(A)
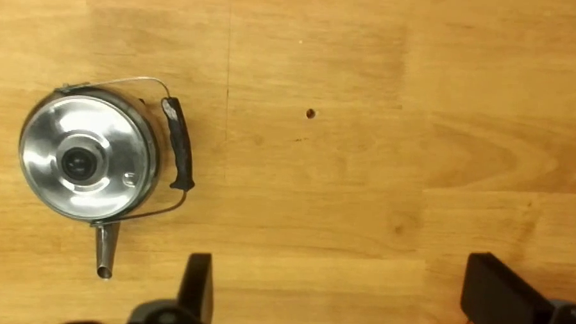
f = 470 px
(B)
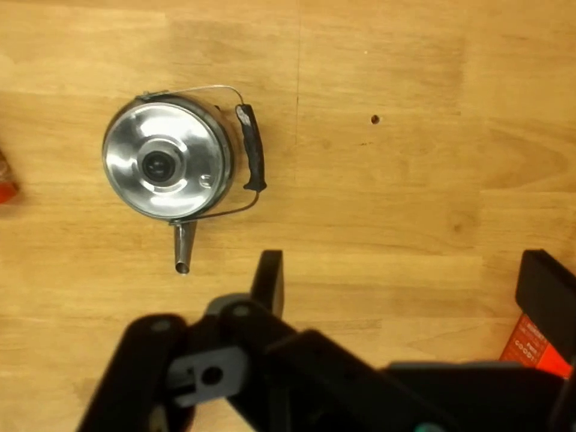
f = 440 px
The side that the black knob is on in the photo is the left.
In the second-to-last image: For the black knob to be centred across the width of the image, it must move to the right.
